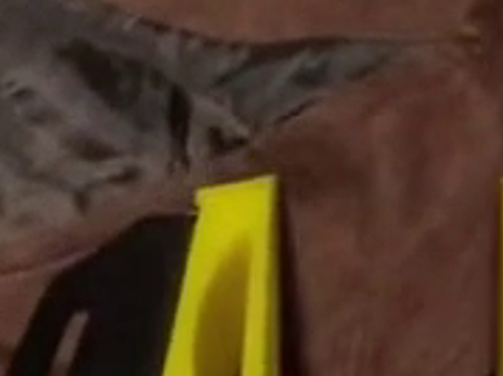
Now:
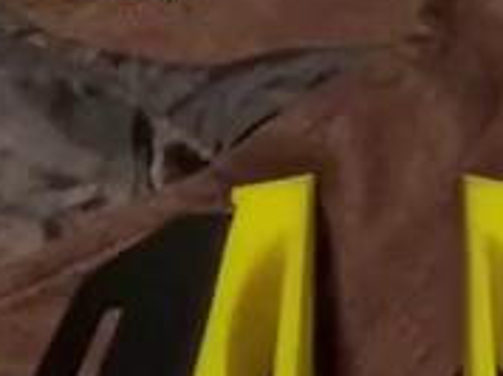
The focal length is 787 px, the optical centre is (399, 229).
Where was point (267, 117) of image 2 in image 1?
[308, 103]
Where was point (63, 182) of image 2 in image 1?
[98, 153]
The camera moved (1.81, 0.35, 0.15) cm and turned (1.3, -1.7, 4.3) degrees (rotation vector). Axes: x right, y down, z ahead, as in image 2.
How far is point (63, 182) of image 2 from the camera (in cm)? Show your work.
Same point in image 1: (98, 153)
Lens distortion: too large to triangulate
Estimated depth: about 23.7 cm
